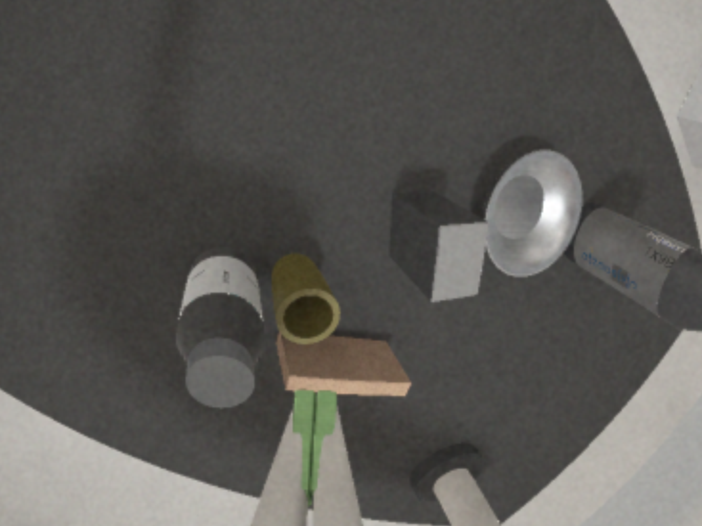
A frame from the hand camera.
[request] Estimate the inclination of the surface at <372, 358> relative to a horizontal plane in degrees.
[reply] around 90 degrees
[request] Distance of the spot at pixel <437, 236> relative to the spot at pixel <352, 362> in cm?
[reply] around 11 centimeters
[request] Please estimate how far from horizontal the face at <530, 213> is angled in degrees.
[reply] around 1 degree
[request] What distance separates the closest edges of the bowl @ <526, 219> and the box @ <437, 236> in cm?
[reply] around 3 centimeters
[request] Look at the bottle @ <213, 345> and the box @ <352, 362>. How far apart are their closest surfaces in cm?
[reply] around 3 centimeters
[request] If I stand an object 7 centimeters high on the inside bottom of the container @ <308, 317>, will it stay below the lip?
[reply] nope
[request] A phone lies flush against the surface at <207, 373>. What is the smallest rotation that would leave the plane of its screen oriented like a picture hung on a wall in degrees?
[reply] around 90 degrees
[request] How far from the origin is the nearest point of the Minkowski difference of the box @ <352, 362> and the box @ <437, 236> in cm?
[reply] around 7 centimeters
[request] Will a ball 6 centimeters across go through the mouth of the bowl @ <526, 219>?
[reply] yep
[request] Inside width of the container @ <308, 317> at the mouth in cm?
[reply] around 3 centimeters
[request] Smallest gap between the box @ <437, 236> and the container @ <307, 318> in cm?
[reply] around 5 centimeters
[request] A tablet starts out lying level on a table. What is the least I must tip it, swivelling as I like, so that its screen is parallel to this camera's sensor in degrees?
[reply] around 29 degrees
